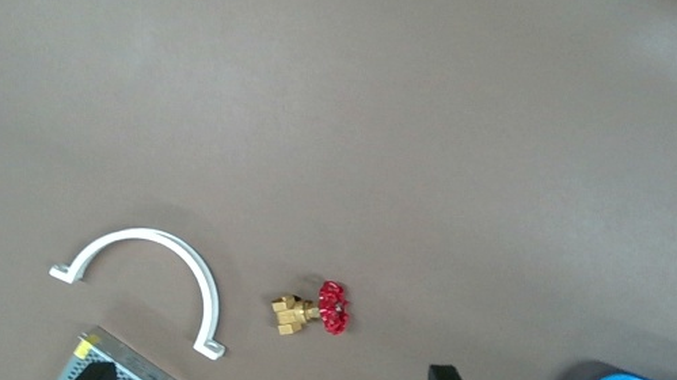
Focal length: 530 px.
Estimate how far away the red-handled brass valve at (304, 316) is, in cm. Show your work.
Physical size ≈ 7.5 cm
Opposite edges: (276, 326), (347, 302)
Apparent size = sqrt((347 - 276)^2 + (326 - 302)^2) = 75 px
Depth = focal length * physical size / apparent size = 530 * 7.5 / 75 = 53.0 cm
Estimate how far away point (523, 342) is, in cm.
53.0
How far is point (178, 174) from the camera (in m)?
0.554
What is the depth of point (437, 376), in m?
0.142
